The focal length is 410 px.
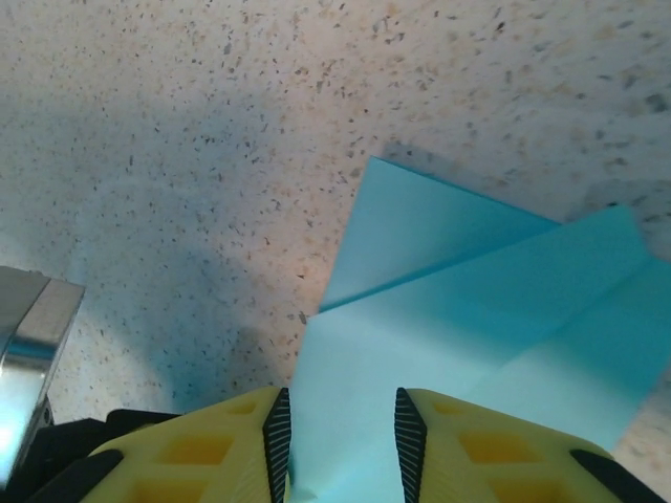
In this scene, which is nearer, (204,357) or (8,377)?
(8,377)

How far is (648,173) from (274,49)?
0.432 ft

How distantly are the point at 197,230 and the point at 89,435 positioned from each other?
0.300 feet

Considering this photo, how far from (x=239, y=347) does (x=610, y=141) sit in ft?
0.496

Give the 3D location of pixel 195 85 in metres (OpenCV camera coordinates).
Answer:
(-0.065, -0.078, 0.186)

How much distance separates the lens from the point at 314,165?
0.151 meters

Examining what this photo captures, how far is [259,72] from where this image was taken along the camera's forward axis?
0.164m

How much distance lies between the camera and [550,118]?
0.108 m

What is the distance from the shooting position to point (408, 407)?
0.261 ft

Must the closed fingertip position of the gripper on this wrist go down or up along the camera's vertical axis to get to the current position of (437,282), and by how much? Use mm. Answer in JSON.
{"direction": "up", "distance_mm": 26}

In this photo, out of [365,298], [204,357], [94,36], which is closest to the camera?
[365,298]

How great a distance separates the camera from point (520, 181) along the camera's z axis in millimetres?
113

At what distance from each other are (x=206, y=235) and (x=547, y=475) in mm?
163

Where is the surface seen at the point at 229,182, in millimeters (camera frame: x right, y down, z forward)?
(-46, -31, 177)

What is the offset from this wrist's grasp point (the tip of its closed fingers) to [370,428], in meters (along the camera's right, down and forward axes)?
(0.010, 0.026, 0.051)

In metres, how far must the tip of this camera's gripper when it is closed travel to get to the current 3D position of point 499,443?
0.036

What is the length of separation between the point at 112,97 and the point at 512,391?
9.48 inches

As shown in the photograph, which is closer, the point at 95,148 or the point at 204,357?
the point at 204,357

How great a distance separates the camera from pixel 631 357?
0.330 feet

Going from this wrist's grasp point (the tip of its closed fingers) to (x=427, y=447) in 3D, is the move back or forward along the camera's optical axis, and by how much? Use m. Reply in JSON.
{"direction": "back", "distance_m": 0.029}

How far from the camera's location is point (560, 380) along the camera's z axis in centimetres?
11.0

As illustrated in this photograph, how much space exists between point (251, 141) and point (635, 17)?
129 millimetres

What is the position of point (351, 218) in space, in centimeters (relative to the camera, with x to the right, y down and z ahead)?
(0.5, -1.3, 14.4)

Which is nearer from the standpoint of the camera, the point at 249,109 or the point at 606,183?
the point at 606,183

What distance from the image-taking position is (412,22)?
0.128 meters

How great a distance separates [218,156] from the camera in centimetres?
18.0

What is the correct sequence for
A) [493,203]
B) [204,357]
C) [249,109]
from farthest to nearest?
[204,357], [249,109], [493,203]
